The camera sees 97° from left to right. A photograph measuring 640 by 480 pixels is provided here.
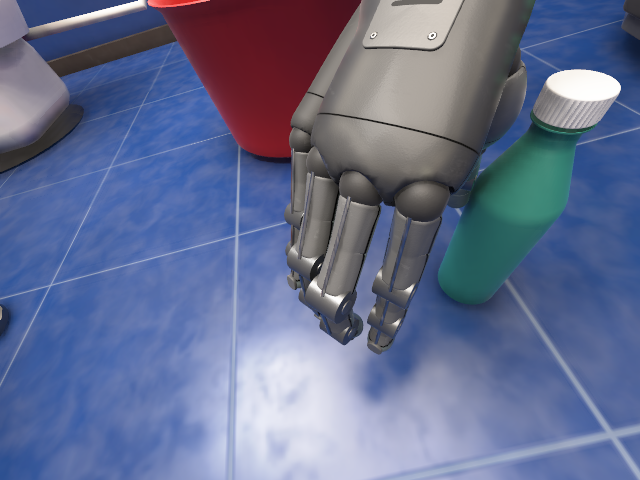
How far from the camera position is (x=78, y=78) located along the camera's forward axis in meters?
1.197

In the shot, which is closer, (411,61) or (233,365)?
(411,61)

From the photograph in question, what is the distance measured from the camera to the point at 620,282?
11.38 inches

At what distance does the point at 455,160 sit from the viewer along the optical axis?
0.326 ft

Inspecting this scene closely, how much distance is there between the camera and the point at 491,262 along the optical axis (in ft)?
0.769

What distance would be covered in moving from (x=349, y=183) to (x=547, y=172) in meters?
0.139

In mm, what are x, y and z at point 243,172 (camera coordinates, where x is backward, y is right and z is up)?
(-540, -147, 130)

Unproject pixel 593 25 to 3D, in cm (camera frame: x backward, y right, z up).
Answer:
(-60.8, 59.2, 46.4)

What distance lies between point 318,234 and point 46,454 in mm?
405

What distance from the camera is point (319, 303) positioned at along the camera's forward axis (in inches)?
5.37

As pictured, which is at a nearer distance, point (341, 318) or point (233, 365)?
point (341, 318)

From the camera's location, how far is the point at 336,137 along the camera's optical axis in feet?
0.382

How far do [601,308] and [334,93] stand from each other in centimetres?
34.1

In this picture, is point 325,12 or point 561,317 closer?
point 561,317

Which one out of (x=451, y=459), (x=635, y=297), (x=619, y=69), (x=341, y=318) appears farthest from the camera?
(x=619, y=69)

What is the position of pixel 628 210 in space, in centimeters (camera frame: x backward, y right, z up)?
(-33.5, 36.8, 3.5)

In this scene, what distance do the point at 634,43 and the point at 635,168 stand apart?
0.379 metres

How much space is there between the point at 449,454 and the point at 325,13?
48.9 cm

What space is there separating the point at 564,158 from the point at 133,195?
661mm

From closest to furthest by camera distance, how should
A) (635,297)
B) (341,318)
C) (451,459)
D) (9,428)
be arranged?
(341,318) < (451,459) < (635,297) < (9,428)

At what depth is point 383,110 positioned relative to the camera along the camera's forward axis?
0.106 meters

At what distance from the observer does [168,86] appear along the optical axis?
913 mm

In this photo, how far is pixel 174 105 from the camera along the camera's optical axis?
0.808 metres
